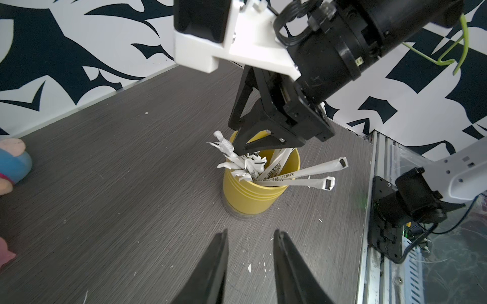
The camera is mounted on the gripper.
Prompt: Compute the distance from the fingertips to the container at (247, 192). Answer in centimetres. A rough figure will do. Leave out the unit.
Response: 15

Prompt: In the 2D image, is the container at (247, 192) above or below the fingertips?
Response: above

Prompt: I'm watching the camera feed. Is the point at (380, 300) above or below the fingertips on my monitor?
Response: below

